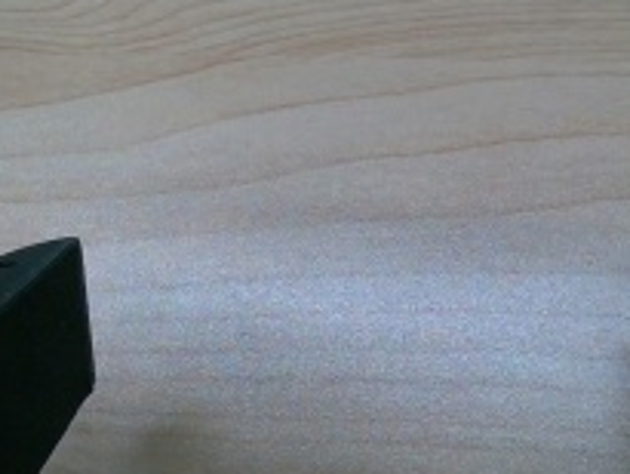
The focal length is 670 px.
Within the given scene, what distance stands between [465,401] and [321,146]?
1.86 inches

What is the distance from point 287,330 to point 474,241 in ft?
0.100

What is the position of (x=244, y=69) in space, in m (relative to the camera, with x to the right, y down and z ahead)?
(-0.013, -0.031, 0.122)

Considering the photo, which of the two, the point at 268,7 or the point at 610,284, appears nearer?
the point at 610,284

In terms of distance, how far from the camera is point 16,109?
0.406 ft

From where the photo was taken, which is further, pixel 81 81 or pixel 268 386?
pixel 81 81

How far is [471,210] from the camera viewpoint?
0.332 feet

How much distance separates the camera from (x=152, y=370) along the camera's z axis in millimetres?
95

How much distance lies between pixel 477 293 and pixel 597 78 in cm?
4.5

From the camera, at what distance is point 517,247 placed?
97 mm

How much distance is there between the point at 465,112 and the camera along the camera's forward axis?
0.111m

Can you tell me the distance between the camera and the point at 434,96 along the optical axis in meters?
0.113

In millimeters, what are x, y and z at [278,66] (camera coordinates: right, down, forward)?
(-7, -31, 121)

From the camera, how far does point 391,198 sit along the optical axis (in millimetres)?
104

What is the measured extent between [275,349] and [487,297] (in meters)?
0.031

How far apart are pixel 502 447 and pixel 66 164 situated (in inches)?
3.27

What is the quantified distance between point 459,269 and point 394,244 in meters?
0.010

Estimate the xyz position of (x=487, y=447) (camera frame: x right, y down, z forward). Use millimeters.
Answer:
(22, 26, 84)

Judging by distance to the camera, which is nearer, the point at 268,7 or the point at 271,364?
the point at 271,364

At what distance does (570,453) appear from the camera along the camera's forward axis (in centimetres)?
8.2

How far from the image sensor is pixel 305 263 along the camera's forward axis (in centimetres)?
10.0
